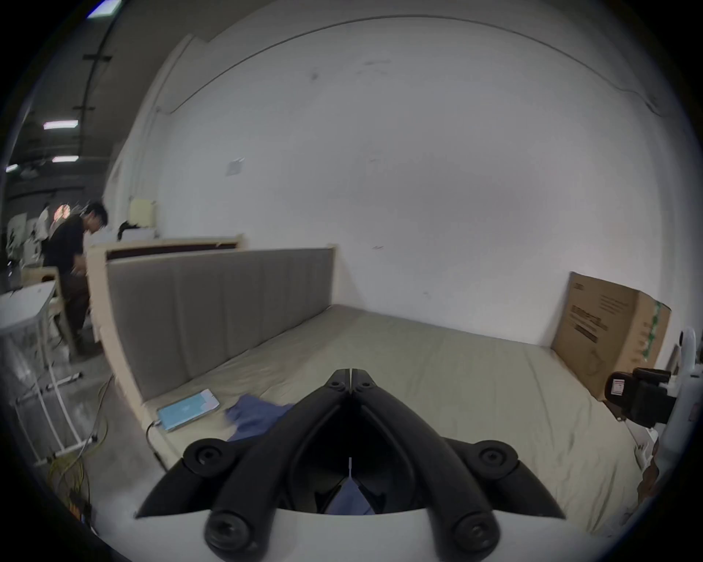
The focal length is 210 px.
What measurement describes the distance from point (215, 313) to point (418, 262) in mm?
1024

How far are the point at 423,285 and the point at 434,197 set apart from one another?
515 millimetres

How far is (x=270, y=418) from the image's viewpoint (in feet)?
1.285

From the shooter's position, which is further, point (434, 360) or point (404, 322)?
point (404, 322)

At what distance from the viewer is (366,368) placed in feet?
2.215

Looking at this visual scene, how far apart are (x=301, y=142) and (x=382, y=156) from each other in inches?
25.44

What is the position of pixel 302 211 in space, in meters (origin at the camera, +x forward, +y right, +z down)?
(1.362, -0.339, -0.490)

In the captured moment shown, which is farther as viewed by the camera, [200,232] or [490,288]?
[200,232]

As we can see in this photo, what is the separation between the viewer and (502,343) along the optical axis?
94.6 centimetres

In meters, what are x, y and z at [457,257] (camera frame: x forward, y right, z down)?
(1.065, 0.589, -0.136)

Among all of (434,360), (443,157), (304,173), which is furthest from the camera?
(304,173)

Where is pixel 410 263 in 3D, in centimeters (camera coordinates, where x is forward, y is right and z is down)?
(116.8, 33.6, -10.4)

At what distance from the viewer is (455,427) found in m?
0.417

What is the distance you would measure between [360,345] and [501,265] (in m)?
0.884

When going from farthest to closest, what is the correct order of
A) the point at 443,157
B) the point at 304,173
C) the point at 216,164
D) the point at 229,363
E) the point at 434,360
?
the point at 216,164 → the point at 304,173 → the point at 443,157 → the point at 434,360 → the point at 229,363

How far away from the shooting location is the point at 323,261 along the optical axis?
3.613 ft

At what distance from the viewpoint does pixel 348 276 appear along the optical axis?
1314mm

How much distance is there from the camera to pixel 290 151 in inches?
52.70

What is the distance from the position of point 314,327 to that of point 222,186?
1722mm

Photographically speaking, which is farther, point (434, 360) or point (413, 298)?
point (413, 298)

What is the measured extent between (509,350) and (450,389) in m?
0.585

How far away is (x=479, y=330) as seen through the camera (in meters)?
1.060

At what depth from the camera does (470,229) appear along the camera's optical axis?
1015mm
